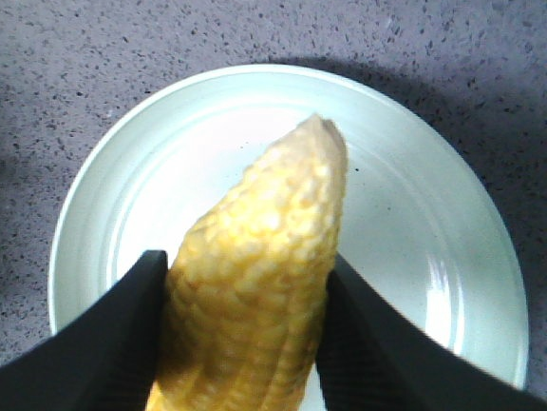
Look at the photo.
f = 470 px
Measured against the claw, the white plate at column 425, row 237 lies right.
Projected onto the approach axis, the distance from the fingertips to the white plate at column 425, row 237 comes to 5.8cm.
